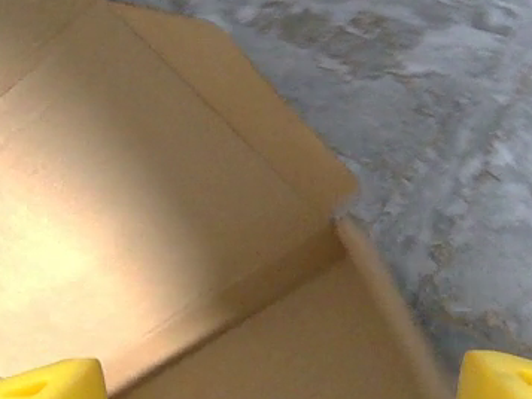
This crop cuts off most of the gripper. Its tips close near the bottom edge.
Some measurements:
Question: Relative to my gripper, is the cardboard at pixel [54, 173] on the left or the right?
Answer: Left

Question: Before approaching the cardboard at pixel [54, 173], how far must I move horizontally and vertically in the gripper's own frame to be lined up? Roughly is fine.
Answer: 9cm to the left, 3cm down

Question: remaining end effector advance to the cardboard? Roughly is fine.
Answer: 14cm

